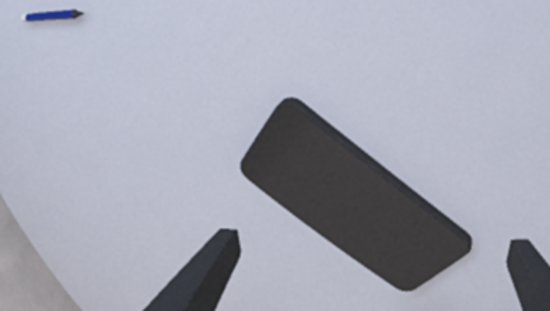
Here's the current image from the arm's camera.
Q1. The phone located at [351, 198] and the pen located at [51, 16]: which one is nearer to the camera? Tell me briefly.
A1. It's the phone.

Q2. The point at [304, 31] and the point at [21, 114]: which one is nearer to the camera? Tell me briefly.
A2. It's the point at [304, 31].

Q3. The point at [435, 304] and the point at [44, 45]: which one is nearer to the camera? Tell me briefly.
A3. It's the point at [435, 304].

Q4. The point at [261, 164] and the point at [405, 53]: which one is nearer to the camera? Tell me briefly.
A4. It's the point at [405, 53].

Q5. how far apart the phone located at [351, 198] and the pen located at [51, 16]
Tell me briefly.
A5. Somewhere around 26 centimeters.

